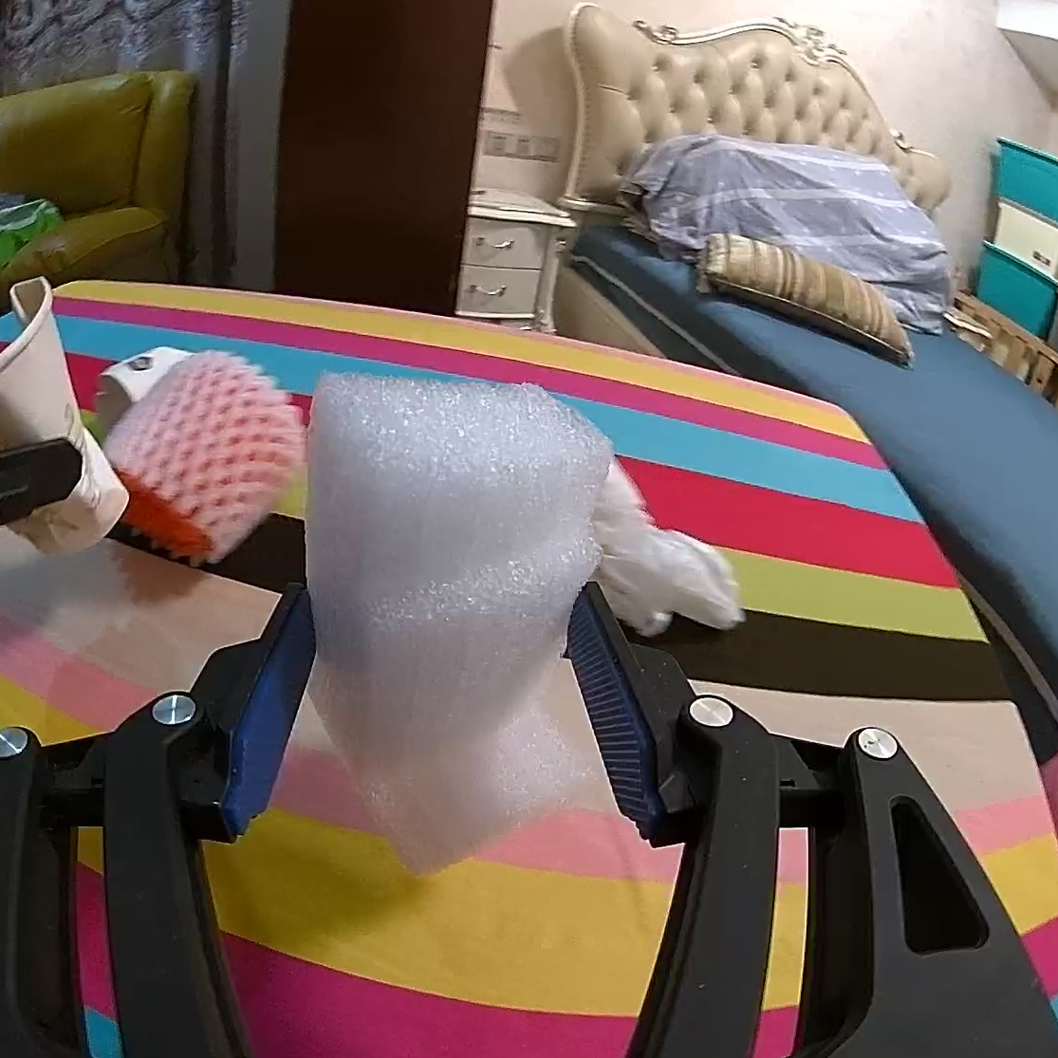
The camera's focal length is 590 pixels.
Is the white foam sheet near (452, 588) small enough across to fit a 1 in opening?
No.

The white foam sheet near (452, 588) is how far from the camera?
89 mm from the camera.

